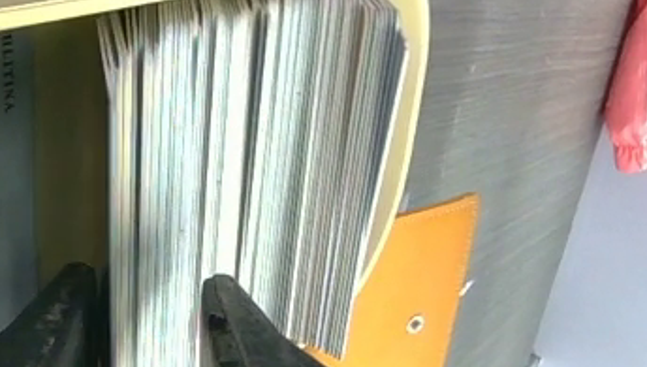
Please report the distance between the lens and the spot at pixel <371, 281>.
~29.8 centimetres
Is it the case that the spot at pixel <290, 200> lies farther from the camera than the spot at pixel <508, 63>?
no
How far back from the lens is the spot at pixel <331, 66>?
~16.5 centimetres
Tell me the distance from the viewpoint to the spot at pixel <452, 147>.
~41.5 centimetres
